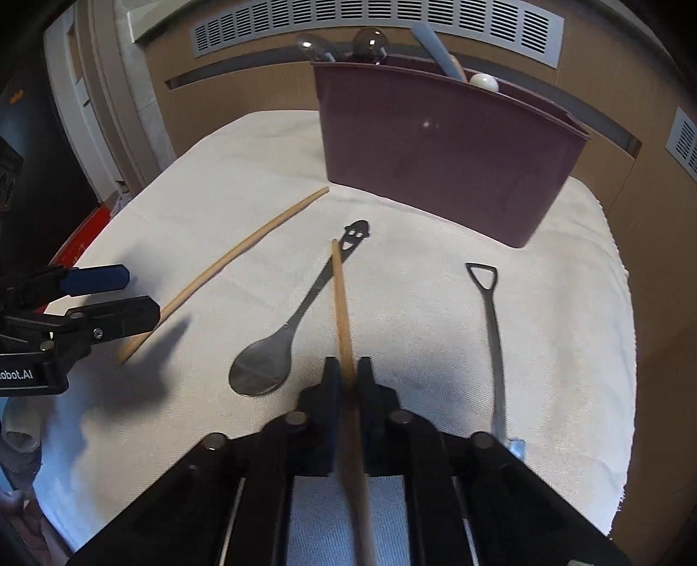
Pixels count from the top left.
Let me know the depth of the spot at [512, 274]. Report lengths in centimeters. About 15.7 cm.
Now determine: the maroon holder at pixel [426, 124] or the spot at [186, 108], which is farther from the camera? The spot at [186, 108].
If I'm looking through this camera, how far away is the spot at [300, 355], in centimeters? About 13.2 cm.
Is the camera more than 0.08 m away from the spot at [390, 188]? Yes.
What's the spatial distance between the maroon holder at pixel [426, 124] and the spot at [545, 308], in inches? About 5.4 in.
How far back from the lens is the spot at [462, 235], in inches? About 7.0 in.
